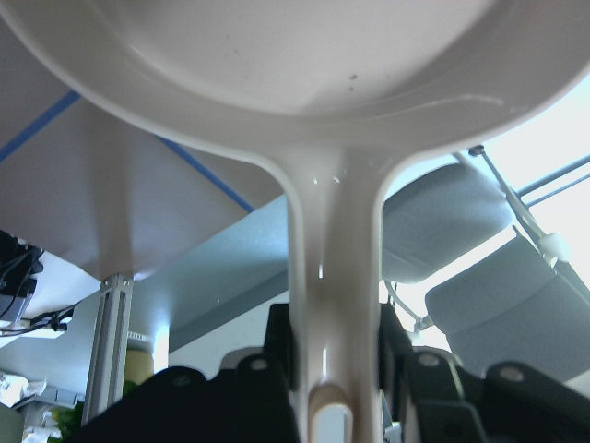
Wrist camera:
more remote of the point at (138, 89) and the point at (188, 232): The point at (188, 232).
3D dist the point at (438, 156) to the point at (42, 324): 822 mm.
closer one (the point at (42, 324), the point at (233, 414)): The point at (233, 414).
